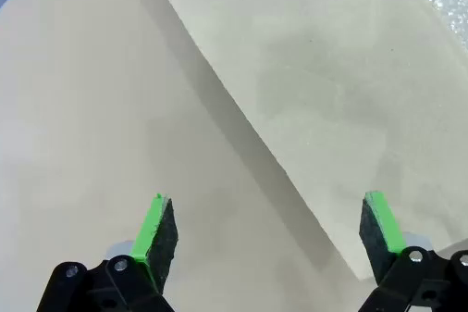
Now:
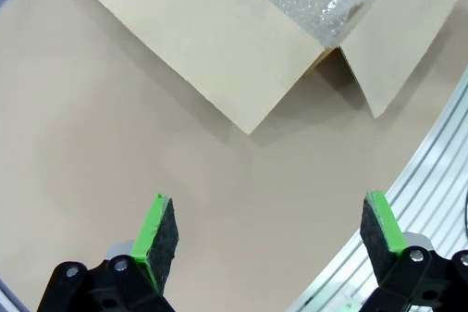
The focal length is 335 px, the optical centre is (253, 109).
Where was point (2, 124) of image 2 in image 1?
[8, 136]
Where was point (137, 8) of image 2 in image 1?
[216, 15]
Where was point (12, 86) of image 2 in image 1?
[26, 88]
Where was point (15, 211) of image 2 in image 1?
[12, 249]
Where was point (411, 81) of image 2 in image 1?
out of view
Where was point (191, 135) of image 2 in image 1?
[269, 244]
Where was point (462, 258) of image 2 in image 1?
on the gripper
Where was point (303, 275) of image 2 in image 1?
out of view
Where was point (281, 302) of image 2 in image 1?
out of view
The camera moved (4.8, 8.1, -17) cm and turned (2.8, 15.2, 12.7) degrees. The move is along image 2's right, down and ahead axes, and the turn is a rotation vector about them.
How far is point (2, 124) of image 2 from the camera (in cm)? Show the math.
In image 1: (8, 136)
Lens distortion: too large to triangulate
Depth ~ 37.1 cm
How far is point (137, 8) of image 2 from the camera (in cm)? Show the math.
In image 1: (216, 15)
Lens distortion: too large to triangulate
Depth ~ 36.7 cm
